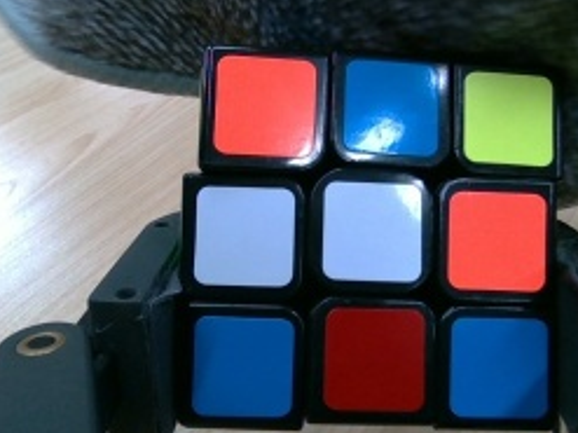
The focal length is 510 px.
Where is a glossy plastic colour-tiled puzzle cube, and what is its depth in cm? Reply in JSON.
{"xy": [366, 258], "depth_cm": 8.1}
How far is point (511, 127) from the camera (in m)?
0.082
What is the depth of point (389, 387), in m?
0.079
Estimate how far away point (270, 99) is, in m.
0.082
